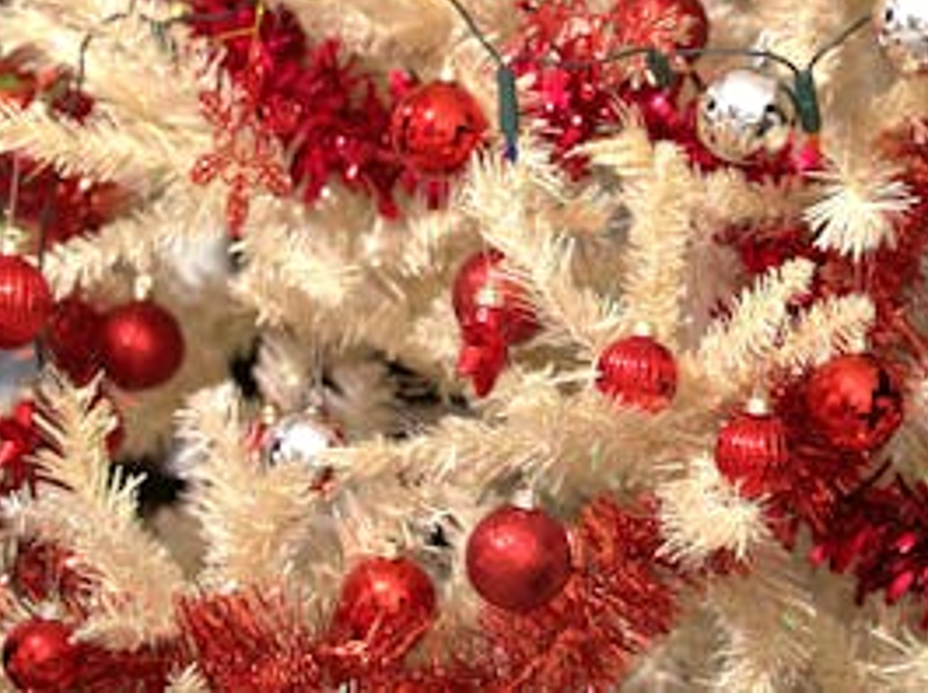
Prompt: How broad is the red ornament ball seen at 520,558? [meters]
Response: I'd put it at 0.039 m.

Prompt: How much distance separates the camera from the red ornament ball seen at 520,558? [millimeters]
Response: 1148 mm or so.

